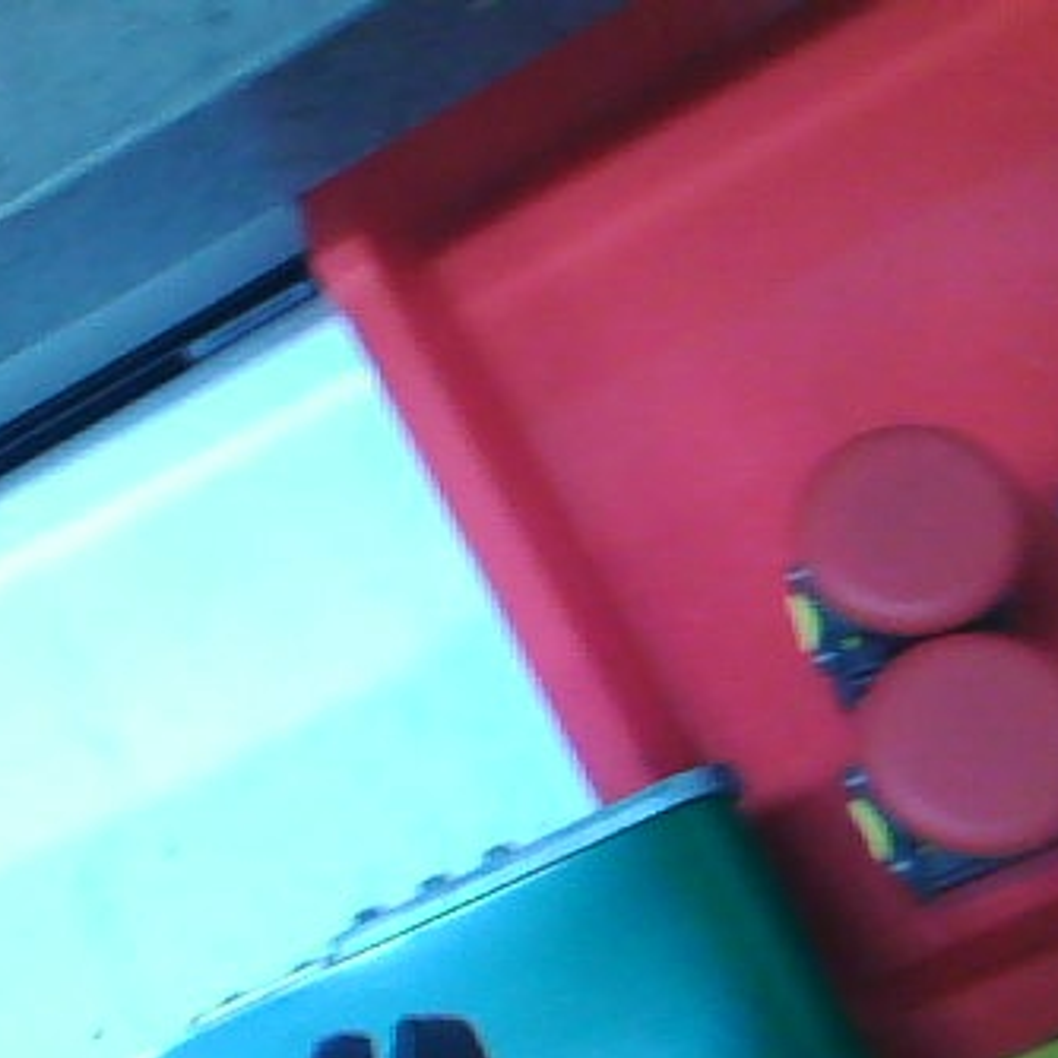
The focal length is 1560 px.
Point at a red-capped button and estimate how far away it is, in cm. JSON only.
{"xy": [983, 752], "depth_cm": 25.5}
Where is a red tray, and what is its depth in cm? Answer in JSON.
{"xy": [695, 254], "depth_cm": 37.6}
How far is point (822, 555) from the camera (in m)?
0.272
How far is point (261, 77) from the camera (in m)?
0.314
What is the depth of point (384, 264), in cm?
37.2
